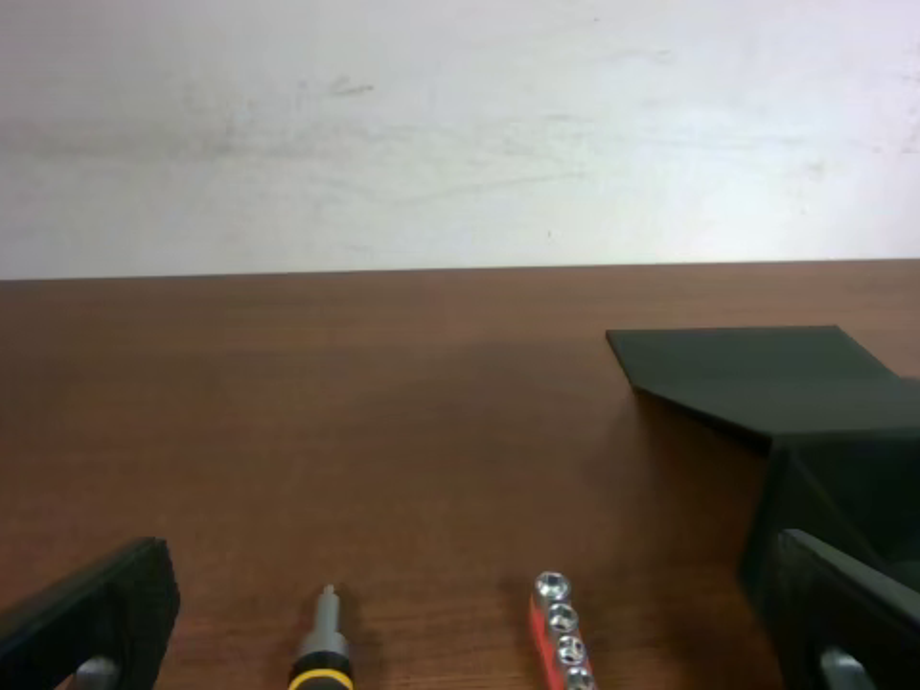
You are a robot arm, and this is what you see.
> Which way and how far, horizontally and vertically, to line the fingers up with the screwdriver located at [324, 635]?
6.0 centimetres to the left, then 14.7 centimetres down
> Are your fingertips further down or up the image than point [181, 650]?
Up
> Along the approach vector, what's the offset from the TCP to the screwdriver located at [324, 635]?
About 10.6 centimetres
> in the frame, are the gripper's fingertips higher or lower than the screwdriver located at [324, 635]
Higher
